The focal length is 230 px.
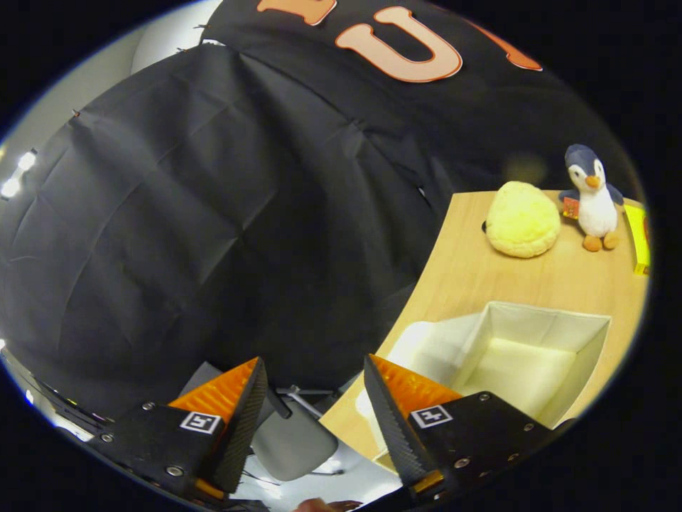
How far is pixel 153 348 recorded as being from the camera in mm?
544

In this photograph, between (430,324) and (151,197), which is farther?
(151,197)

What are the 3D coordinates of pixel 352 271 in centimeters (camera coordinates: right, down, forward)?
(4.4, 6.7, 90.0)

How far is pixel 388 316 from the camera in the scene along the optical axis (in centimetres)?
104.8

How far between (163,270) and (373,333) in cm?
91.2

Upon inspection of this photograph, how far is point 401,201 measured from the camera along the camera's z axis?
862 mm

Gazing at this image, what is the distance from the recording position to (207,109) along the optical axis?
0.541m

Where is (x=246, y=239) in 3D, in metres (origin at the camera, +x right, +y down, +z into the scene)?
(-0.293, -0.062, 0.687)

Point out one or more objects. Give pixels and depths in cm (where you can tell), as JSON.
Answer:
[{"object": "penguin toy", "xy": [590, 198]}, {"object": "yellow round plush", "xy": [521, 219]}, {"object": "wooden table", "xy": [487, 281], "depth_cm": 40.4}, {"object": "storage box", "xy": [531, 355]}, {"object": "grey chair seat", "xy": [291, 444]}]

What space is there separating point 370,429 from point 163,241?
2.551ft

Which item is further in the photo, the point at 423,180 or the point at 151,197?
the point at 423,180

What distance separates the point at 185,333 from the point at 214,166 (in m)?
0.638

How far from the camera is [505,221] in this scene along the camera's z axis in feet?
1.134

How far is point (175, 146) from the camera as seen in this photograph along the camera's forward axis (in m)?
0.523

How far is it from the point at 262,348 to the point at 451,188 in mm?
1049

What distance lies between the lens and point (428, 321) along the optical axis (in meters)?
0.446

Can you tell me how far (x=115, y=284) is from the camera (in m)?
0.467

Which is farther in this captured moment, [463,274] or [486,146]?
[486,146]
